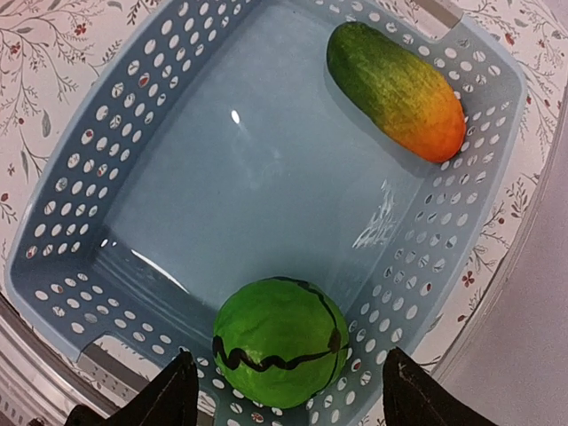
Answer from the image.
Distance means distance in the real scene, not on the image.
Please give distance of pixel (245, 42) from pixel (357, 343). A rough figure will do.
About 23cm, straight-line.

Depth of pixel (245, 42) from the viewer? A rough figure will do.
It's 21cm away.

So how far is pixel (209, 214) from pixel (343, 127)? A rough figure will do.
Estimated: 11cm.

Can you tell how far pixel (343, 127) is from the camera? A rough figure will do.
Somewhere near 21cm.

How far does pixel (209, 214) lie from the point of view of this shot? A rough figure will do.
It's roughly 21cm from the lens.

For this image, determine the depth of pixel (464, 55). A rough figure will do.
That's 16cm.

